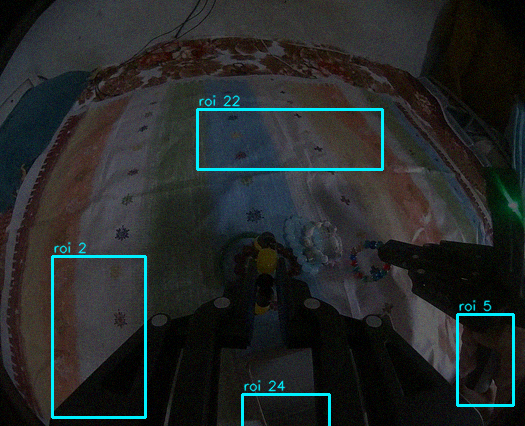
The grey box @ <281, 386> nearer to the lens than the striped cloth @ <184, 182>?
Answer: yes
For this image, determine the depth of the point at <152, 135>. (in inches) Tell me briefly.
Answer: Looks like 12.8 inches.
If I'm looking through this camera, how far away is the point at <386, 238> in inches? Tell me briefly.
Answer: Somewhere near 10.8 inches.
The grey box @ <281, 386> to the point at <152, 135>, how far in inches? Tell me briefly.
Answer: Roughly 17.0 inches.
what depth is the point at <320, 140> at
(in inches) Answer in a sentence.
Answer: Its depth is about 14.4 inches.
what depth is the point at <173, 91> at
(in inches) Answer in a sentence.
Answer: The point at <173, 91> sits about 16.5 inches away.
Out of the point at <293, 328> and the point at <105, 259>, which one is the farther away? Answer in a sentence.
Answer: The more distant is the point at <105, 259>.
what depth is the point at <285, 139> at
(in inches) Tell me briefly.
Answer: 13.9 inches or so.
